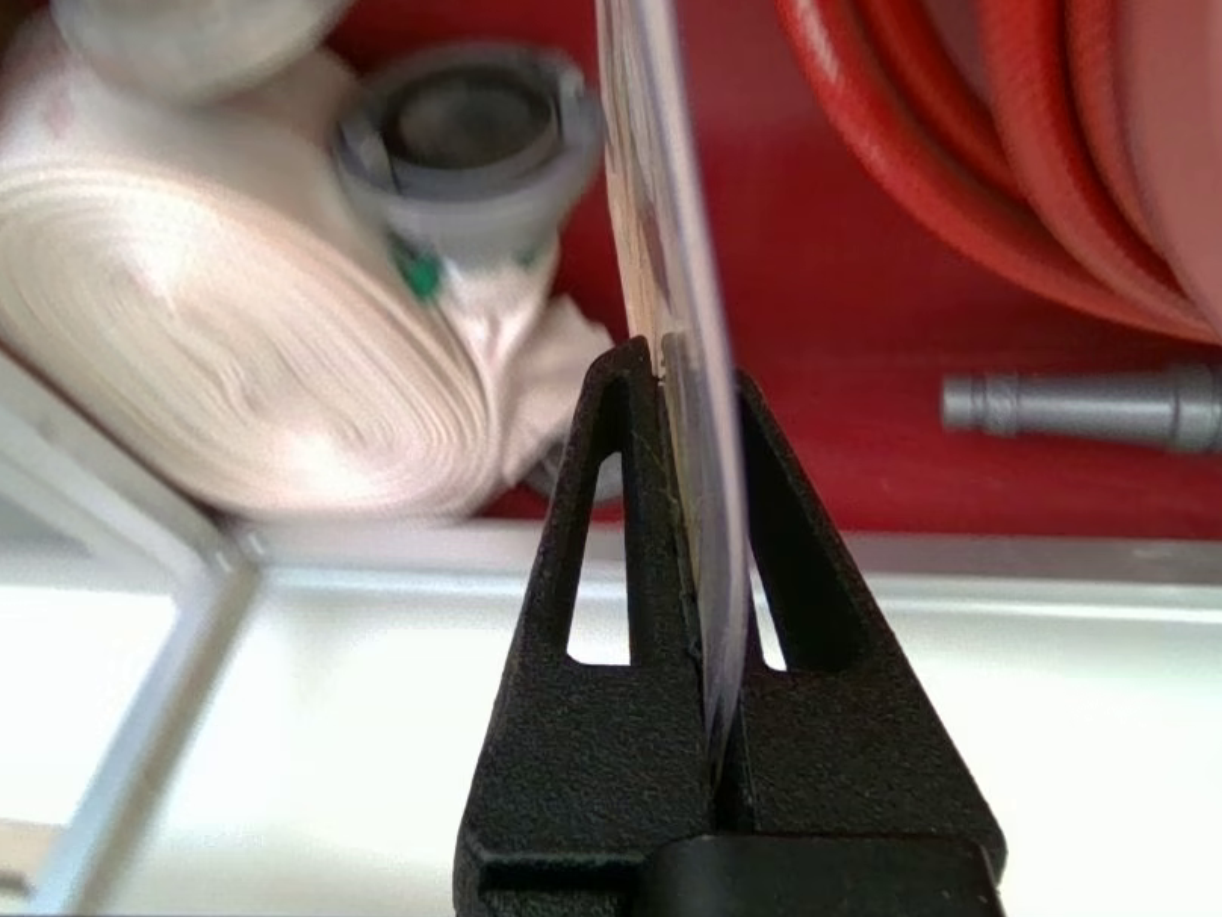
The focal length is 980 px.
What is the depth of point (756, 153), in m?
0.464
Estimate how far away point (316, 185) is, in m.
0.381
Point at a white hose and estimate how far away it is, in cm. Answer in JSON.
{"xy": [167, 261], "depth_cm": 39.2}
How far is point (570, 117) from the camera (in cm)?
39.0
